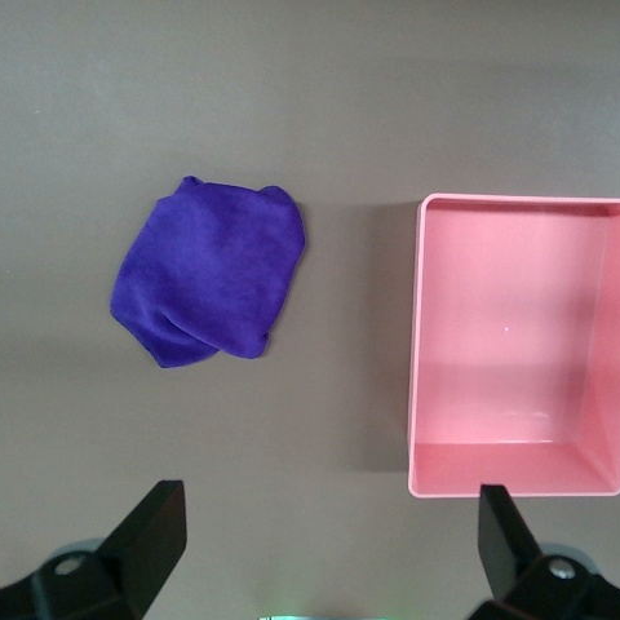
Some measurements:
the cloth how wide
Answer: Looks like 17.7 cm.
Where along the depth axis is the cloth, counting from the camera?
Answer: About 55.7 cm.
